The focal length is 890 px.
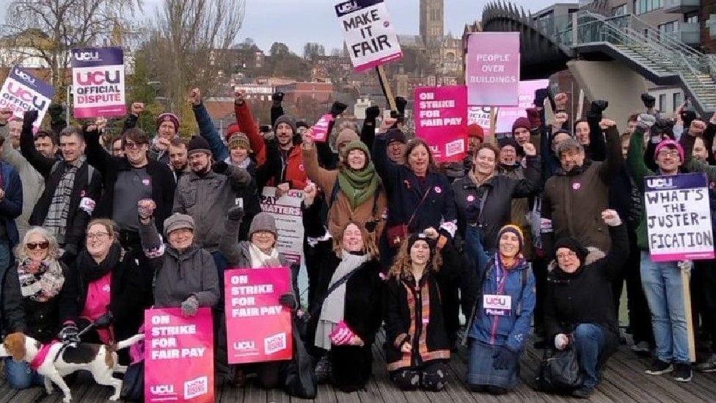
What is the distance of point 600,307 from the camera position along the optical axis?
7.32 metres

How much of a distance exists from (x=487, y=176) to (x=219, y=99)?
46.5m

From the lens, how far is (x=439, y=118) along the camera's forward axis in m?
9.42

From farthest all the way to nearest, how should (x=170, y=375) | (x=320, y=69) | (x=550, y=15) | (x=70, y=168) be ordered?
(x=320, y=69), (x=550, y=15), (x=70, y=168), (x=170, y=375)

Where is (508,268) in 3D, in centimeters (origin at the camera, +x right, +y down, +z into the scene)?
(126, 56, 738)

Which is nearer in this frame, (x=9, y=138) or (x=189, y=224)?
(x=189, y=224)

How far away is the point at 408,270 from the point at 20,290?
3.19 metres

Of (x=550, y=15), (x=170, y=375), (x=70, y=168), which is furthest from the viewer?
(x=550, y=15)

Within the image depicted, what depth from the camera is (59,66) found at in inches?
1475

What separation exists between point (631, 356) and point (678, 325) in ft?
2.87

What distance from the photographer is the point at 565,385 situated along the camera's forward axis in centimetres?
705

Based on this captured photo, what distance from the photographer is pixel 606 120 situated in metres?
7.70

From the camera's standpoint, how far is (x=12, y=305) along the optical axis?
7.25m

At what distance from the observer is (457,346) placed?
341 inches

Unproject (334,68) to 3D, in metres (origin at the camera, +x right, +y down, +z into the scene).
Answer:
(-1.74, -9.99, 66.62)

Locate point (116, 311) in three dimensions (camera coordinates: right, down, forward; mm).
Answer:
(-1964, 894, 7191)

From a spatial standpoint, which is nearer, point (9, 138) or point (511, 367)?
point (511, 367)

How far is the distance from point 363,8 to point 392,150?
272cm

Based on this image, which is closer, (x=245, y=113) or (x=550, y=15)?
(x=245, y=113)

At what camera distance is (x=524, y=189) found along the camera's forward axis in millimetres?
7980

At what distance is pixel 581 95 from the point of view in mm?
16500

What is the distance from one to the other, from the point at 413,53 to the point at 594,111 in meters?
66.5

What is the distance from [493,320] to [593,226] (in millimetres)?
1295
